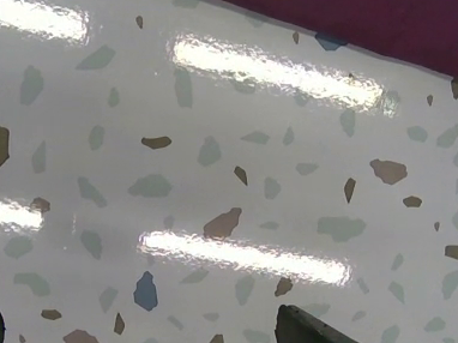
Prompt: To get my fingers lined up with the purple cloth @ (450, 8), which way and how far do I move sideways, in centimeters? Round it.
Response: right: 14 cm

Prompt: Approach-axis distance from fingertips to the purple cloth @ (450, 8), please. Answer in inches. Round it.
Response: roughly 5 in

